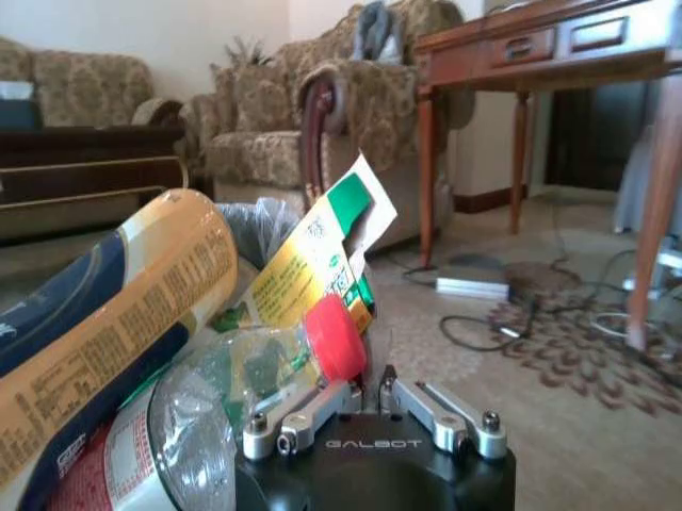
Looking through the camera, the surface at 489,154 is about 8.2 feet away.
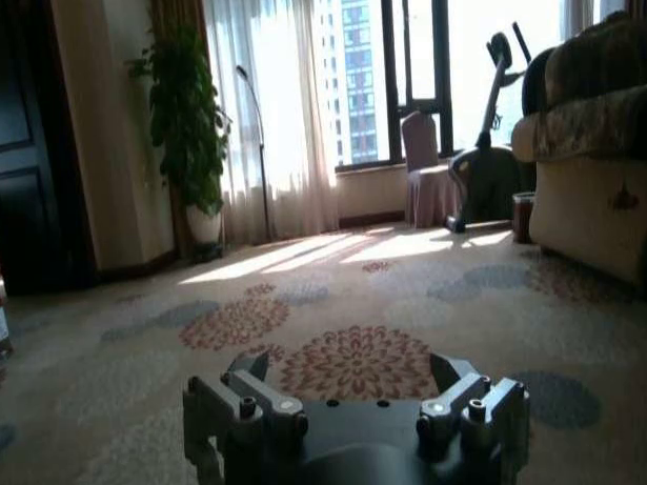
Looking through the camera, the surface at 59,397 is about 4.5 feet away.
